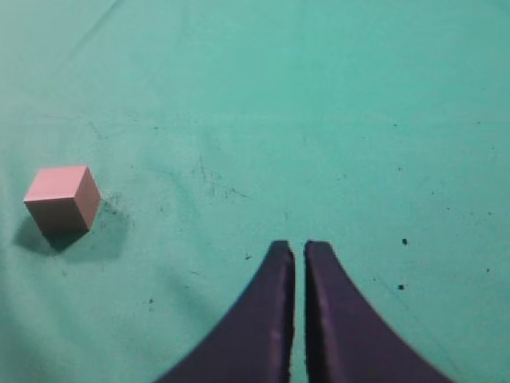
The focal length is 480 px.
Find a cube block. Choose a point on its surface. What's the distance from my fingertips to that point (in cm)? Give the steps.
Where the fingertips would meet: pixel (295, 241), depth ≈ 12.1 cm
Cube block: pixel (63, 200), depth ≈ 29.4 cm
Ahead = object depth − fingertip depth = 29.4 − 12.1 = 17.3 cm
Right of the fingertips ≈ -14.2 cm
Down from the fingertips ≈ 1.1 cm
Total distance = √(ahead² + right² + down²) = √(17.3² + (-14.2)² + 1.1²) = 22.4 cm
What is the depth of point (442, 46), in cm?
46.9
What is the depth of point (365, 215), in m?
0.306
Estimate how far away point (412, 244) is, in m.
0.286
